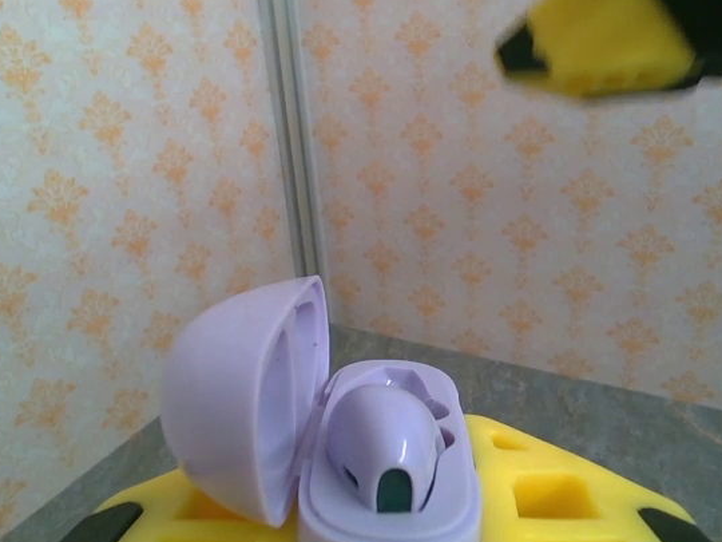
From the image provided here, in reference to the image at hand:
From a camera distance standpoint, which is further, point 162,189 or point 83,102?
point 162,189

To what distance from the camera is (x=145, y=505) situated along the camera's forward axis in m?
0.06

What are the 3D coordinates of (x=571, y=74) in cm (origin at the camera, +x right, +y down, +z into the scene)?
(7.2, -6.7, 17.3)

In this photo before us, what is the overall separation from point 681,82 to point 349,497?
0.19 m

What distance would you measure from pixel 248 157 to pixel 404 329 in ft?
1.16

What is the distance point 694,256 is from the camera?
22.96 inches

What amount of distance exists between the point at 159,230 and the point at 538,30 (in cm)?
52.8

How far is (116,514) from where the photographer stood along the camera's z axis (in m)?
0.06

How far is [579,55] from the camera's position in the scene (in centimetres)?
17.2

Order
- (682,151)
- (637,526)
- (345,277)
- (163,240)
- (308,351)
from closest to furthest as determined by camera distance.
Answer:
(637,526)
(308,351)
(682,151)
(163,240)
(345,277)

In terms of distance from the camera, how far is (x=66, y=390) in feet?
1.78

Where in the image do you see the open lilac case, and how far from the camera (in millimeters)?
(388, 498), 53 millimeters

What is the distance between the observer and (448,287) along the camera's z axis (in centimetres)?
76.2

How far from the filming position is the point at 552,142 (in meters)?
0.61

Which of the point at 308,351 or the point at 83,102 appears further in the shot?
the point at 83,102

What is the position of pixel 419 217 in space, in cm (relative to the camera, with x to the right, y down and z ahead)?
(8.2, -7.6, 73.9)

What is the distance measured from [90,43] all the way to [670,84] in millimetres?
522

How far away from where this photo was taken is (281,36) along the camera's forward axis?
70.0 centimetres
